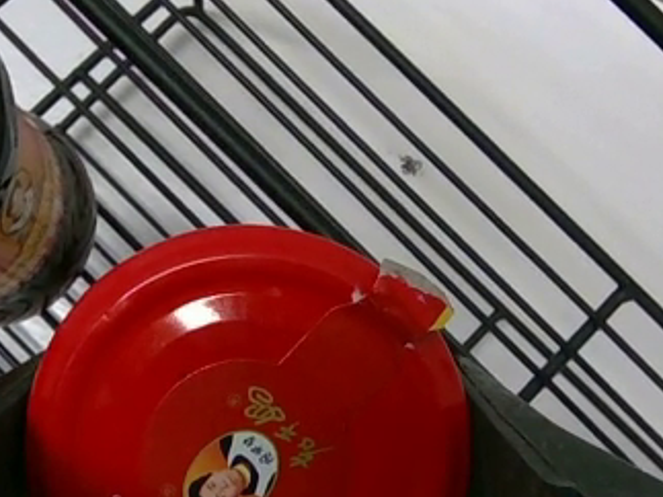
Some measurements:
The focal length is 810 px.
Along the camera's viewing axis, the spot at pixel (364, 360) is 11 cm out.
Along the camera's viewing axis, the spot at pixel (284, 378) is 11 cm out.
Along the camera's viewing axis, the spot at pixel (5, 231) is 16 cm out.
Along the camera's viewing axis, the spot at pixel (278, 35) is 41 cm out.
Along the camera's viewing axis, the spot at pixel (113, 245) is 39 cm out.
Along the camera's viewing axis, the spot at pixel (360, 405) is 11 cm out.
